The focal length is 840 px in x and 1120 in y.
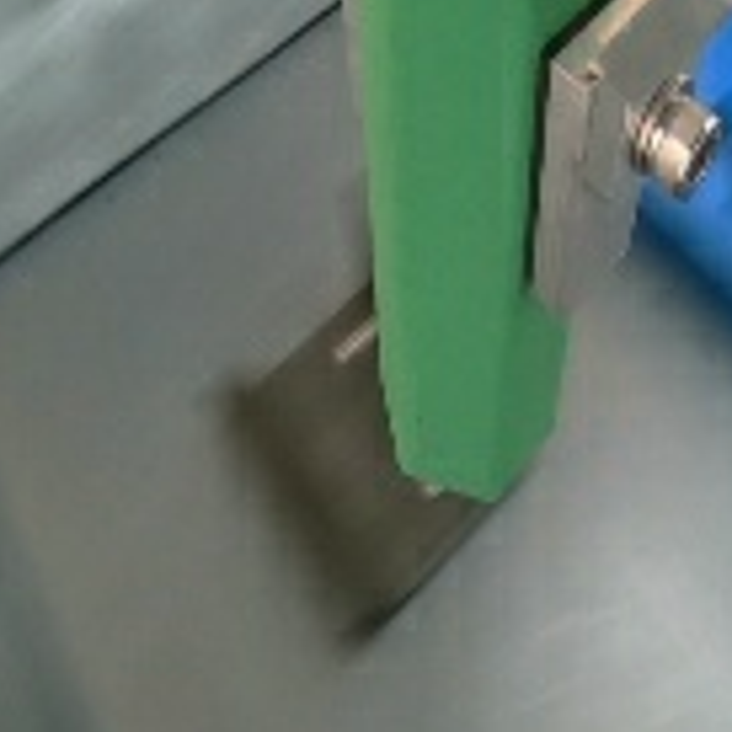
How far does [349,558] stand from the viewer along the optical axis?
396 mm

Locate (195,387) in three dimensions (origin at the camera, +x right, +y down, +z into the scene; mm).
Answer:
(-92, 8, 464)

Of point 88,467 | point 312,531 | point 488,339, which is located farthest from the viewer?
point 88,467

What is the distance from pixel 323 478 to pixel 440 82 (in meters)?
0.317

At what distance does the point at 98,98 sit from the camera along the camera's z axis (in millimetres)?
515

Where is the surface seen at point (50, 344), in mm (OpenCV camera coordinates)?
(-177, -9, 488)

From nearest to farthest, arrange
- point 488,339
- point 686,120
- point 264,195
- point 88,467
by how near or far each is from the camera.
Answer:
1. point 686,120
2. point 488,339
3. point 88,467
4. point 264,195

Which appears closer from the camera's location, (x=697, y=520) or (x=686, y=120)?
(x=686, y=120)

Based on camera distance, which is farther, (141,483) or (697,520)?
(141,483)

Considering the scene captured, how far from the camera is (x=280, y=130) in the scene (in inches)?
20.53

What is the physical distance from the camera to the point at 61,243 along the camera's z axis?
51.4cm

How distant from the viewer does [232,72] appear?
0.536 meters

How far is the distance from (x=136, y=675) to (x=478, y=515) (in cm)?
17.3

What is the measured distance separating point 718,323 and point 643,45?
1.195 feet

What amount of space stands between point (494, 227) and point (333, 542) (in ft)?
0.920

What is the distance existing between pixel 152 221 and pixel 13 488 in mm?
137

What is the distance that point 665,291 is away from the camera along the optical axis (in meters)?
0.443

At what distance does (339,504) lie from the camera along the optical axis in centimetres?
41.7

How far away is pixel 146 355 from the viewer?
47.6 cm

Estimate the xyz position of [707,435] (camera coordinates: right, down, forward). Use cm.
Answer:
(17.4, 2.7, 41.0)

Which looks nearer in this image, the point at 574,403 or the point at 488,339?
the point at 488,339

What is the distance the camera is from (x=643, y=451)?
41.2 cm

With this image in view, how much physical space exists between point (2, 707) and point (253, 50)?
12.52 inches
